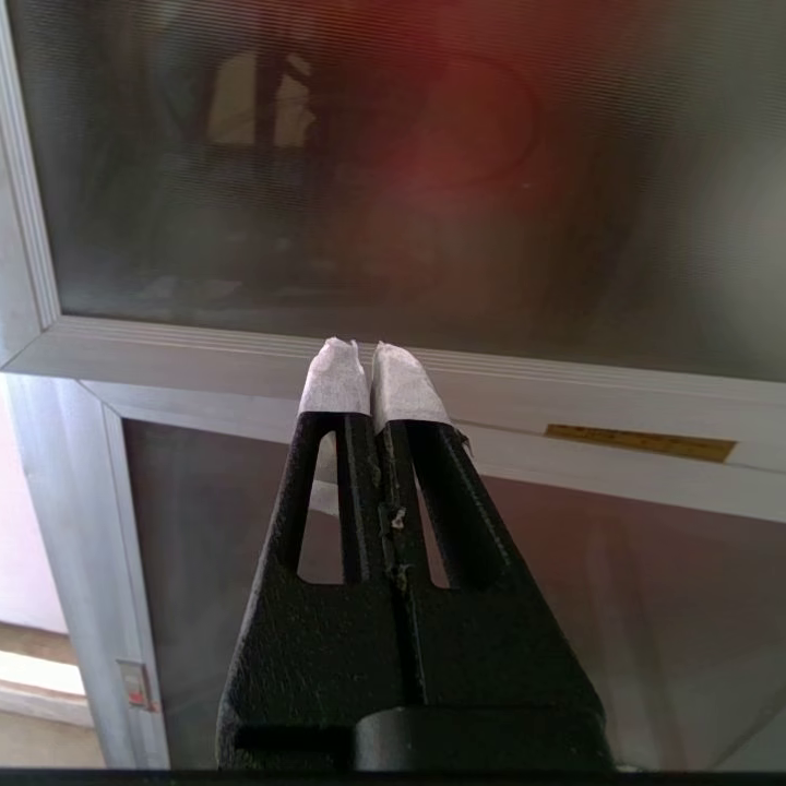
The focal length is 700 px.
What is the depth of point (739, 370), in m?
0.36
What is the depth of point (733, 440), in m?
0.38
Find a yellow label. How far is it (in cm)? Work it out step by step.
Location: (641, 442)
Endpoints: (545, 433), (731, 452)
Size in the image = √((731 - 545)² + (452 - 433)²) = 187 px
Actual size ≈ 10.0 cm
Distance from the camera = focal length · actual size / size in the image = 700 · 10.0 / 187 = 37.4 cm
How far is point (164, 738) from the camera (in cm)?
72.1
